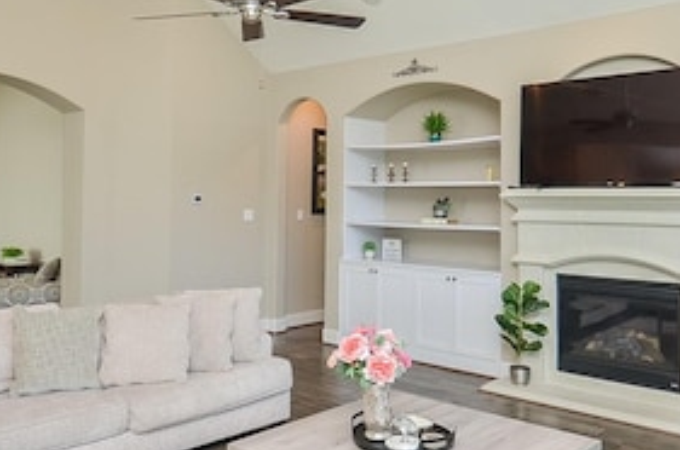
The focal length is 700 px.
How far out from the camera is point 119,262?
664cm

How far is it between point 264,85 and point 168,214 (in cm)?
186

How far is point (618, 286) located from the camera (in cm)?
503

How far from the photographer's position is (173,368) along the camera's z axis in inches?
153

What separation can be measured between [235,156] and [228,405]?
3.83m

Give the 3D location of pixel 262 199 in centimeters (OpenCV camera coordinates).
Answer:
(-84, -28, 770)

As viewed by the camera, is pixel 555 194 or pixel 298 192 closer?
pixel 555 194

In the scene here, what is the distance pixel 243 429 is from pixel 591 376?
2642 mm

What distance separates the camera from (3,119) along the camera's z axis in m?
9.37

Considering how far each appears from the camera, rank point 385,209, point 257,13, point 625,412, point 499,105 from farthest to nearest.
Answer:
point 385,209 > point 499,105 > point 625,412 > point 257,13

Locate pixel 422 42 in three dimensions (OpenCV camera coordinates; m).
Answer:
(0.74, -1.62, 6.18)

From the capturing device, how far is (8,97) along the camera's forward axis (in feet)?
30.4

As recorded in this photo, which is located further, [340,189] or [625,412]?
[340,189]

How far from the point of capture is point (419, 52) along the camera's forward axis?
624 centimetres

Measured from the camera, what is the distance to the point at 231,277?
24.4ft

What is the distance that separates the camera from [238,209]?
24.5ft

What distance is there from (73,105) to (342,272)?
2932mm

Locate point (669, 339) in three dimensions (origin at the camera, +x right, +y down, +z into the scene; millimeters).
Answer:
(2293, 800, 4824)

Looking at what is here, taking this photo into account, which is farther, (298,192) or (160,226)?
(298,192)

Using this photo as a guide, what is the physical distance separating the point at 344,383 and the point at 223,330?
154 cm

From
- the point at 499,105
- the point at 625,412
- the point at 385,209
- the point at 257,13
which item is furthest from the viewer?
the point at 385,209

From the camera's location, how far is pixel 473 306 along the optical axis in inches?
233

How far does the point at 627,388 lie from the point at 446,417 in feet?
7.81
